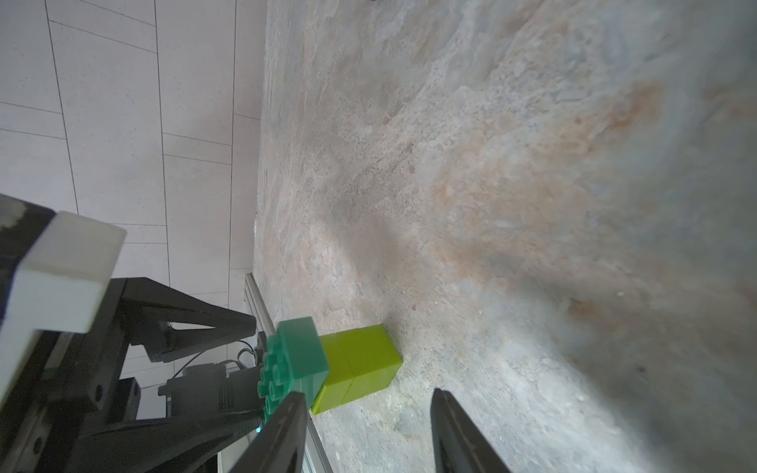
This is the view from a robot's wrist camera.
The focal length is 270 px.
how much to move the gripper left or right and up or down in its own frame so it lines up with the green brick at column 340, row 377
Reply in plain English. Move the gripper 1.8 cm to the left and 5.4 cm down.
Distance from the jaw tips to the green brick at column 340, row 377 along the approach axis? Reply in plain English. Roughly 5.4 cm.
